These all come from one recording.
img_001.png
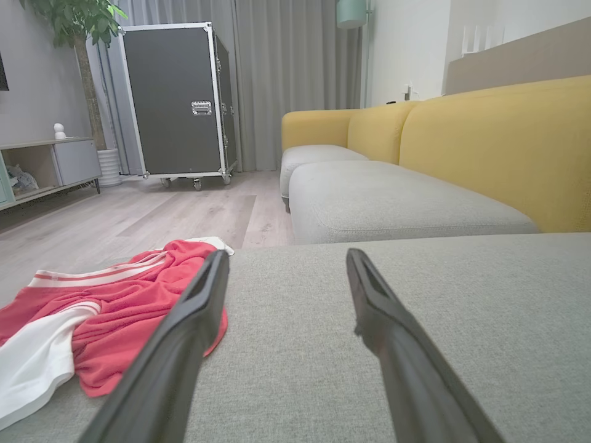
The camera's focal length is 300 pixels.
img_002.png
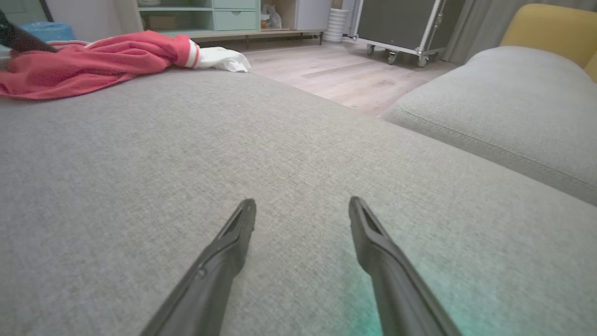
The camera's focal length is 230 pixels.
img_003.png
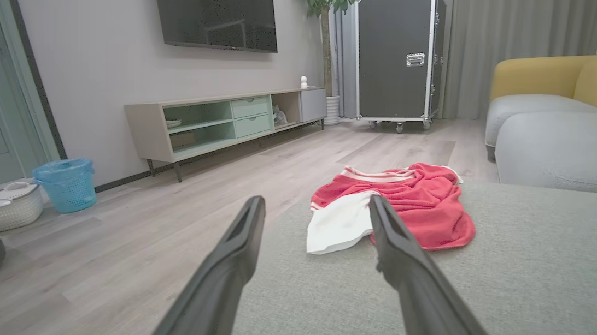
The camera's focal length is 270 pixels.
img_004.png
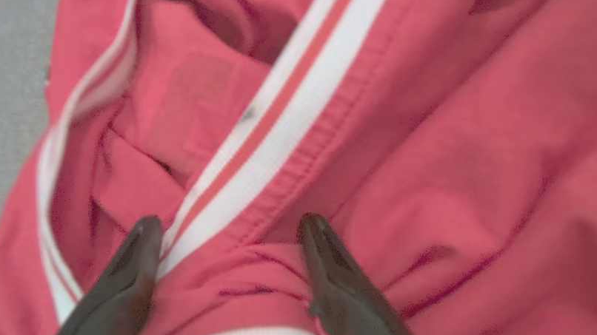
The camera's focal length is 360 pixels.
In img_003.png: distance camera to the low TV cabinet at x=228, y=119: 2.09 meters
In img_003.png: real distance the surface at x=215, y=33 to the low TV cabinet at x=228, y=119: 0.71 meters
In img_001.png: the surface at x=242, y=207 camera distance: 2.17 meters
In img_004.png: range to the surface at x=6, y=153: 0.54 meters
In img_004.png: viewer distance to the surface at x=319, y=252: 0.09 meters
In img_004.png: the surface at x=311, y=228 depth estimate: 0.10 meters
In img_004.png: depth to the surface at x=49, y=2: 0.63 meters
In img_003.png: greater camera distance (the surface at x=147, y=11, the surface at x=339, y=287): the surface at x=147, y=11
